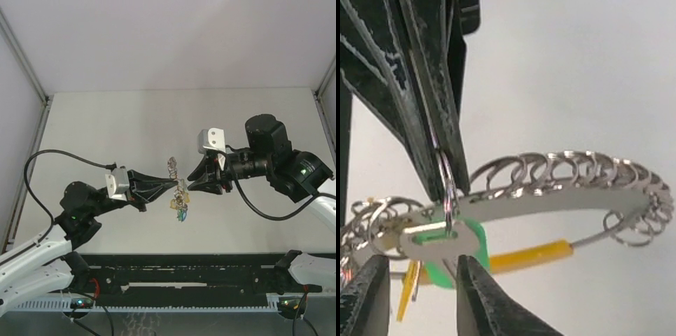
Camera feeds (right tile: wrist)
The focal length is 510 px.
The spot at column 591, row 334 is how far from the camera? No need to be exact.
19 inches.
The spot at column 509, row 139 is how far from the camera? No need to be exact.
21 inches.
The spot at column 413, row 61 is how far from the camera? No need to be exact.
6 inches.
